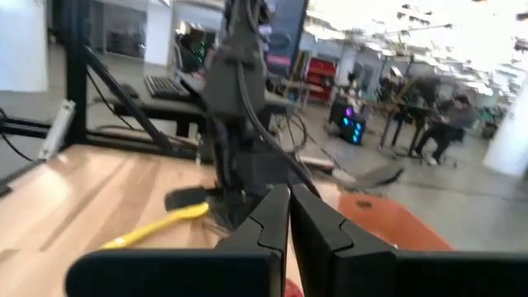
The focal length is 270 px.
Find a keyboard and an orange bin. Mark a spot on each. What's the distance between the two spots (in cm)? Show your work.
Keyboard: at (163, 87), depth ≈ 112.2 cm
Orange bin: at (378, 214), depth ≈ 55.9 cm
Difference across the image ≈ 76.5 cm
Depth difference = 112.2 − 55.9 = 56.3 cm
Distance = √(difference across the image² + depth difference²) = √(76.5² + 56.3²) = 95.0 cm
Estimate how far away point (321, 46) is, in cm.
534.5
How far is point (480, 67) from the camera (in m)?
5.132
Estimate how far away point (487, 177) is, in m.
4.851
